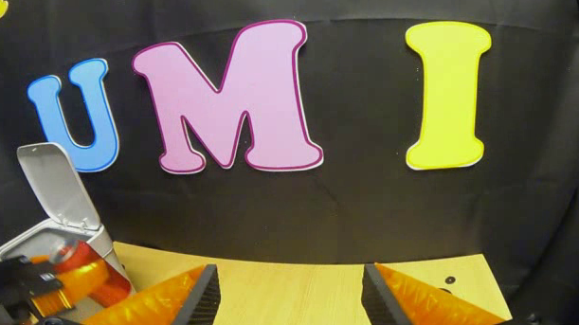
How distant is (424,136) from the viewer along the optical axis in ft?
1.622

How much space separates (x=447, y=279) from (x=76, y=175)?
0.752 metres

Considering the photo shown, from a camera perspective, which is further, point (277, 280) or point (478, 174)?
point (277, 280)

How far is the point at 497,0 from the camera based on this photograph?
0.374 m

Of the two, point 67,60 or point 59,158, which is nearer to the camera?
point 59,158

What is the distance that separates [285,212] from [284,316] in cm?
24.1

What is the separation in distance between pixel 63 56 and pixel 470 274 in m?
1.079

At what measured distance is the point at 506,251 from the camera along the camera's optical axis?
0.574 m

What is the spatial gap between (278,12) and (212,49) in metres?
0.134

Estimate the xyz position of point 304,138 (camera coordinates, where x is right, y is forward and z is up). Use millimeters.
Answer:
(27, 527, 46)

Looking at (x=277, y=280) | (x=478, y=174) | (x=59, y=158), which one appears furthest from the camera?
(x=277, y=280)

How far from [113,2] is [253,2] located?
309 mm

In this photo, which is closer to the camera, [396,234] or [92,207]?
[92,207]

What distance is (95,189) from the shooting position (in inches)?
26.56

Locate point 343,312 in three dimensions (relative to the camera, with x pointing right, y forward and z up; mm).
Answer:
(107, 522, -331)

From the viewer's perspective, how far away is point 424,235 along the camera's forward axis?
58.3cm

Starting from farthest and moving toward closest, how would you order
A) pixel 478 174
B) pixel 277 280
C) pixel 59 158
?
pixel 277 280
pixel 478 174
pixel 59 158

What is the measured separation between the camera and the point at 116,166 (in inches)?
24.75

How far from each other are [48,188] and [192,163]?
31.2cm

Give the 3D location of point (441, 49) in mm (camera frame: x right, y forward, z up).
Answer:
(254, 430, 208)

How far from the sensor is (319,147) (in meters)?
0.532

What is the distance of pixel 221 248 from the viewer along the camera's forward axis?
683 millimetres

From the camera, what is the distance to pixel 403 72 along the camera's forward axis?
456mm
